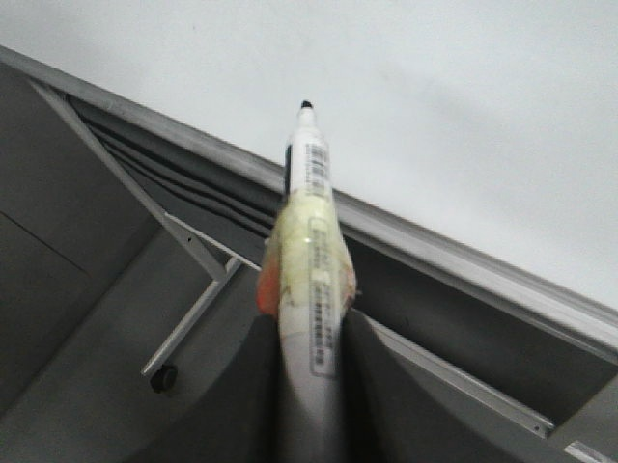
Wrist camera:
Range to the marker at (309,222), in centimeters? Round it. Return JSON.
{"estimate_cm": 12}
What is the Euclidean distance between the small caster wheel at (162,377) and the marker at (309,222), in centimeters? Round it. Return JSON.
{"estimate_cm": 114}
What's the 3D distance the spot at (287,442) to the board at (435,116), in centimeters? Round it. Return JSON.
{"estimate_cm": 20}
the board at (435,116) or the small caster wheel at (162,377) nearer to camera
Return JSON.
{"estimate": "board"}
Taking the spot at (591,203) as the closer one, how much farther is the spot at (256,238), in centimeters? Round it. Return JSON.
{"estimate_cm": 39}
